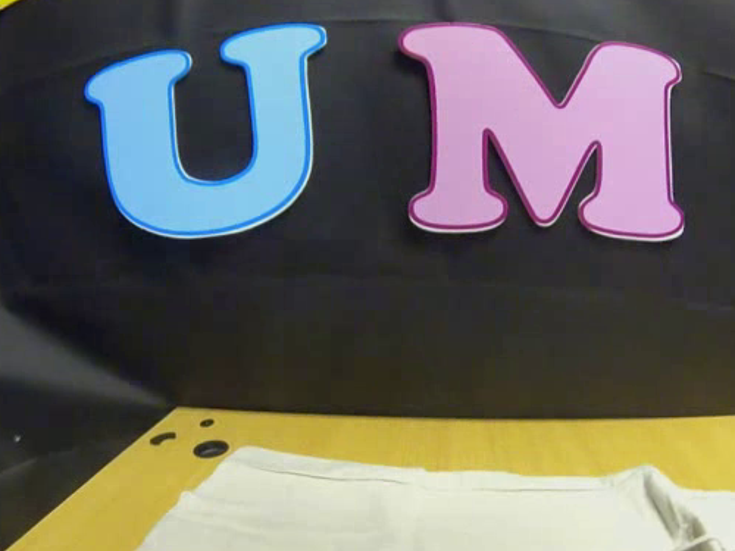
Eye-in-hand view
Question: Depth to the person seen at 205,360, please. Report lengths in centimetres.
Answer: There isn't a person in this view.

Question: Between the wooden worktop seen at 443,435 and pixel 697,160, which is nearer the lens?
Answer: Pixel 697,160 is nearer.

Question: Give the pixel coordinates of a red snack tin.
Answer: I don't see a red snack tin.

